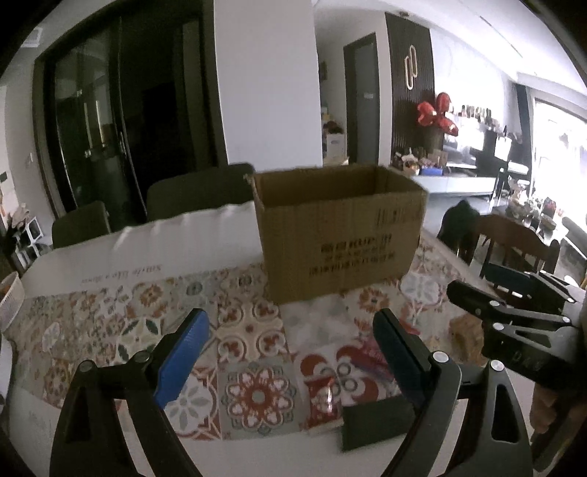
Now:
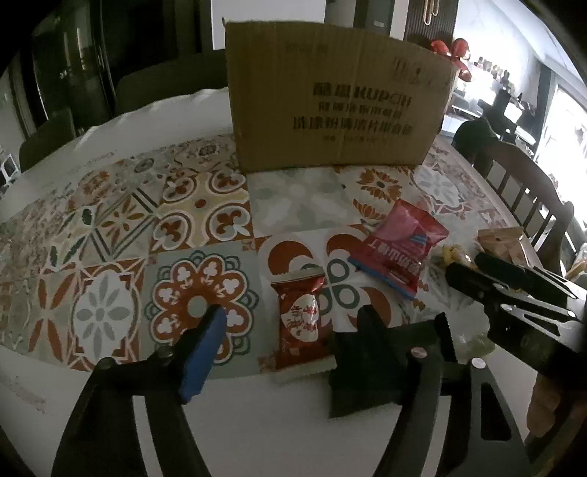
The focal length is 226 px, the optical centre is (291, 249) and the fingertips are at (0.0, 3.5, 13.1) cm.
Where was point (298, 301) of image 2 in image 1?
[320, 391]
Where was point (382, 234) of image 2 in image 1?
[372, 342]
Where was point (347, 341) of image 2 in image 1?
[350, 410]
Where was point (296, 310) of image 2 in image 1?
[319, 395]
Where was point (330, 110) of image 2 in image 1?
[333, 260]
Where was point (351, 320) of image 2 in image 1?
[352, 398]
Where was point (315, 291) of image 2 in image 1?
[329, 385]
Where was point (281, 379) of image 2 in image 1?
[312, 433]
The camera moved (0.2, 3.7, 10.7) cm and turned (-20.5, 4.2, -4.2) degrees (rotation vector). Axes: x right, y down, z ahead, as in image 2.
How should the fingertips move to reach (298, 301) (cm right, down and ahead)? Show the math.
Same point in image 1: (320, 391)
Lens distortion: too large to triangulate
Depth by eye ≈ 12.5 cm
Right of the camera = (x − centre x) × depth / focal length = (298 − 291) × 12.5 / 226 = 0.4 cm
Down from the camera = (y − centre y) × depth / focal length = (301 − 249) × 12.5 / 226 = 2.9 cm
From the fingertips = (right, down, depth) − fingertips = (0.4, 2.9, 12.5) − (0.0, 3.5, 13.1) = (0.4, -0.6, -0.6) cm
Between the fingers? yes
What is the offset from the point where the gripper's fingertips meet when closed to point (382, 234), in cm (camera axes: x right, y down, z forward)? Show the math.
Same point in image 1: (372, 342)
Lens distortion: too large to triangulate
Depth by eye ≈ 16.4 cm
Right of the camera ≈ 7.0 cm
Down from the camera ≈ -1.2 cm
From the fingertips = (right, down, depth) − fingertips = (7.0, -1.2, 16.4) − (0.0, 3.5, 13.1) = (7.0, -4.7, 3.3) cm
Between the fingers? no
